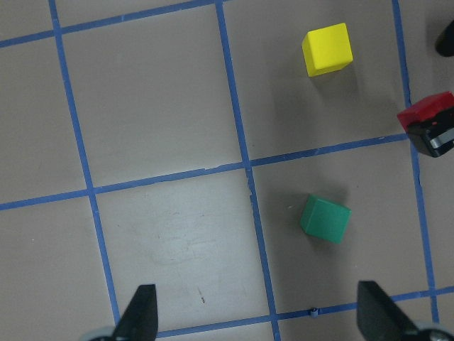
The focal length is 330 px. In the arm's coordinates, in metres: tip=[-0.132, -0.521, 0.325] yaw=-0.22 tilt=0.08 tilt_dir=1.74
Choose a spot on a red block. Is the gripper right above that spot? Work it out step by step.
Red block: at (433, 104)
Spot straight below the gripper: (246, 202)
Error right in the picture ≈ 0.220 m
Error up in the picture ≈ 0.124 m
Picture right, in the arm's axes = (cos(yaw), sin(yaw)) = (cos(-0.22), sin(-0.22)) = (0.976, -0.218)
Picture up, in the arm's axes = (-sin(yaw), cos(yaw)) = (0.218, 0.976)
Move = error right * picture right + error up * picture up = 0.220 * (0.976, -0.218) + 0.124 * (0.218, 0.976) = (0.242, 0.073) m
Target = tip + move = (-0.132, -0.521) + (0.242, 0.073) = (0.110, -0.448) m
Length of the move = sqrt(0.242^2 + 0.073^2) = 0.253 m
Lined up (within 0.02 m)? 0.253 >= 0.02, so no
